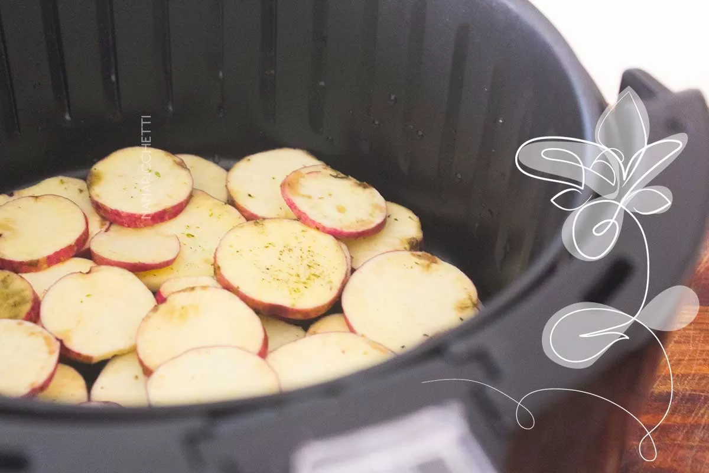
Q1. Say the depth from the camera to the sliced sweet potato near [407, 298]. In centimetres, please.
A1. I'd say 41.3 cm.

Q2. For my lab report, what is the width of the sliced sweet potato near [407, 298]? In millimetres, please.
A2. About 53 mm.

